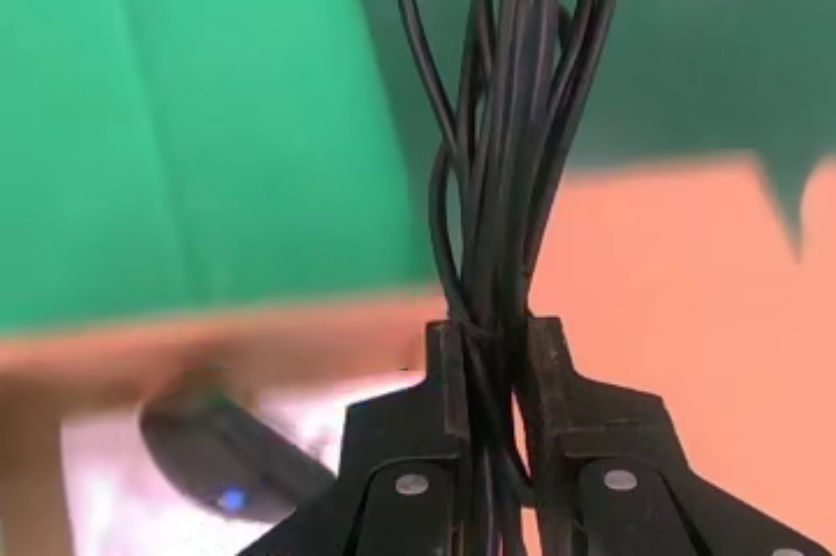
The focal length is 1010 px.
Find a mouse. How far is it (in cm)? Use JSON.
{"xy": [232, 462], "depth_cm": 34.0}
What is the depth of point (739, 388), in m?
0.41
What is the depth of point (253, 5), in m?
0.46
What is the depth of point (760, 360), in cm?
41.7
